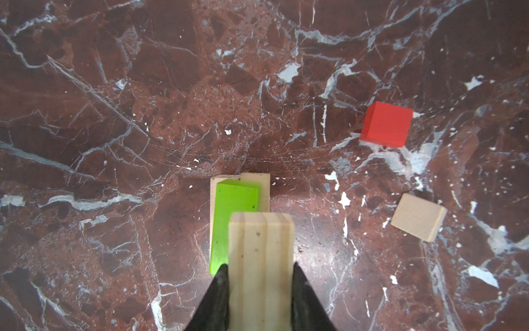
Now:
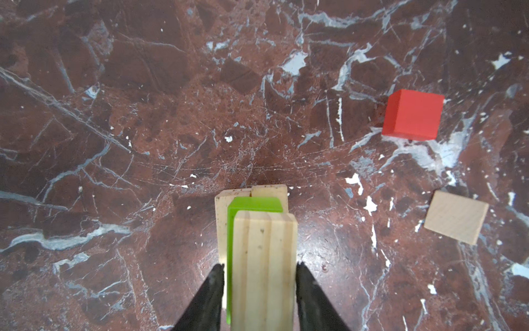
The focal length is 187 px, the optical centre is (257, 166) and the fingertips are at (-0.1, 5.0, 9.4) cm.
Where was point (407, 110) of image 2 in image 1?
[380, 120]
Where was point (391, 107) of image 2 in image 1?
[368, 116]
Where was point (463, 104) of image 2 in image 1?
[435, 119]
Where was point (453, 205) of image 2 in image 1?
[416, 207]
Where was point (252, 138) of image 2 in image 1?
[247, 132]
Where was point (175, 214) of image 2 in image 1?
[179, 191]
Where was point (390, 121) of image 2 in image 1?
[366, 128]
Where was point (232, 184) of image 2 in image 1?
[228, 170]
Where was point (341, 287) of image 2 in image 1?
[313, 268]
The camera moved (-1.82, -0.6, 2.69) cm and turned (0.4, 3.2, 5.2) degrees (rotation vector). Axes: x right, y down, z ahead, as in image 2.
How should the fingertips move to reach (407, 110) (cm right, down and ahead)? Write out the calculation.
In image 1: (380, 120)
Lens distortion: small
With the camera's turn undone = (380, 120) rotated by (-0.4, -3.2, -5.2) degrees = (361, 113)
Shift in x = 361 − 407 = -46 px
Pixels from centre = 361 − 257 = 104 px
Depth = (focal length × move right − pixels from centre × move ahead) ÷ shift = (187 × (-1.82) − 104 × 2.69) ÷ (-46) = (-340.34 − 279.76) ÷ (-46) = -620.1 ÷ (-46) = 13.5 cm
Right of the camera ≈ 10.9 cm
Down from the camera ≈ -3.8 cm
Offset = (right, down, depth) − fingertips = (10.9, -3.8, 13.5) − (-0.1, 5.0, 9.4) = (11.0, -8.8, 4.1) cm
Would closing now pinch that exact spot? no
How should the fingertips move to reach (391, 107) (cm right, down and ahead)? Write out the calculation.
In image 1: (368, 116)
Lens distortion: small
With the camera's turn undone = (368, 116) rotated by (-0.4, -3.2, -5.2) degrees = (349, 110)
Shift in x = 349 − 391 = -42 px
Pixels from centre = 349 − 257 = 92 px
Depth = (focal length × move right − pixels from centre × move ahead) ÷ shift = (187 × (-1.82) − 92 × 2.69) ÷ (-42) = (-340.34 − 247.48) ÷ (-42) = -587.82 ÷ (-42) = 14.0 cm
Right of the camera ≈ 10.1 cm
Down from the camera ≈ -4.2 cm
Offset = (right, down, depth) − fingertips = (10.1, -4.2, 14.0) − (-0.1, 5.0, 9.4) = (10.2, -9.2, 4.6) cm
Would closing now pinch that exact spot? no
